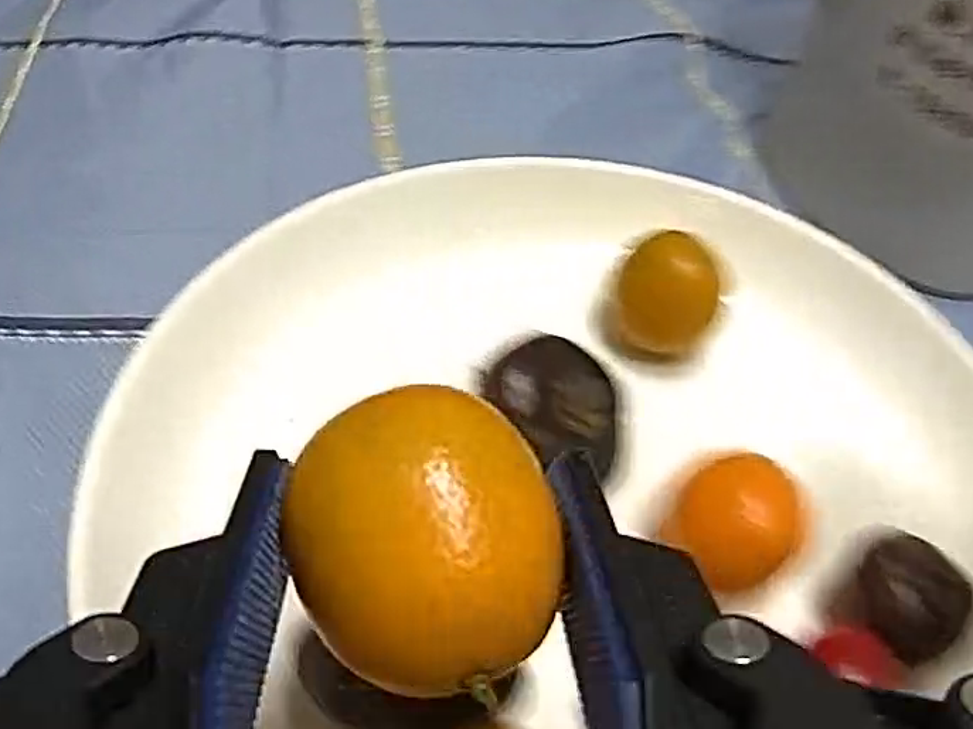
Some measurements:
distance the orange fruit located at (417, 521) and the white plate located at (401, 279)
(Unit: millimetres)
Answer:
162 mm
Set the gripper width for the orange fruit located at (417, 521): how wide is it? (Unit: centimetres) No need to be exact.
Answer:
3 cm
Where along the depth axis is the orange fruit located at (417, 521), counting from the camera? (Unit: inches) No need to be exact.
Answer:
4 in
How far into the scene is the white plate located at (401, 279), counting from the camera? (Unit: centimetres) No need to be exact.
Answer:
26 cm
